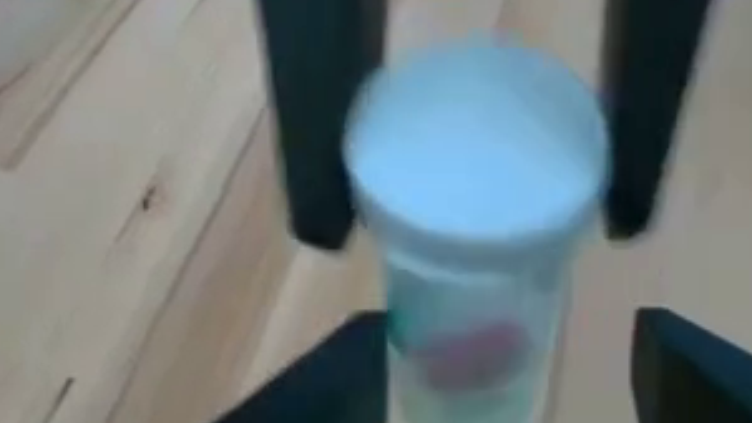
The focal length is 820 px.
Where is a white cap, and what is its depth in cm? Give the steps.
Pixel: (474, 137)
Edges: (354, 184), (603, 125)
Span in pixels = √((603 − 354)² + (184 − 125)²) = 256 px
Physical span ≈ 2.5 cm
Distance = focal length × physical span ÷ span in pixels = 820 × 2.5 ÷ 256 = 8.0 cm
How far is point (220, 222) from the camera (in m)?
0.280
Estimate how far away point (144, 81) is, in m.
0.327
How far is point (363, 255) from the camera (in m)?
0.273
